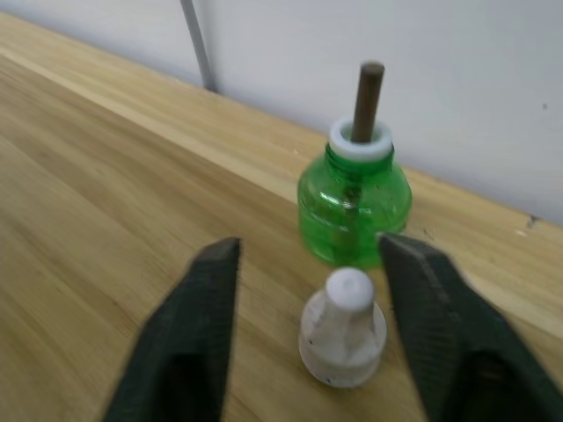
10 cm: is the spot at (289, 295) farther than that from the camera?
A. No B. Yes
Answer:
B.
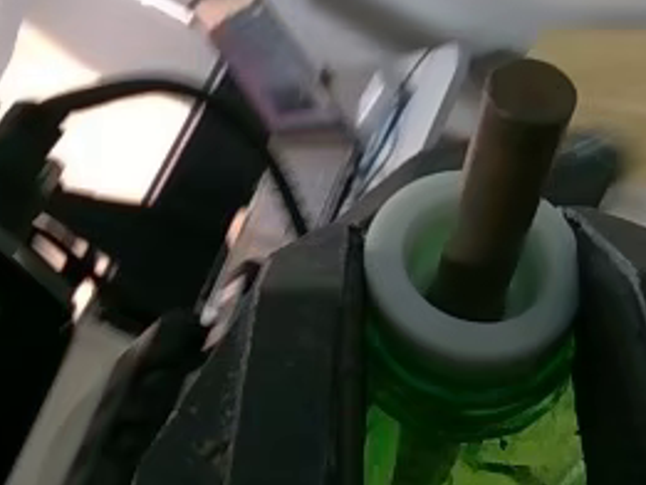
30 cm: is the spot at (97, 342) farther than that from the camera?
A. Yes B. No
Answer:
B.
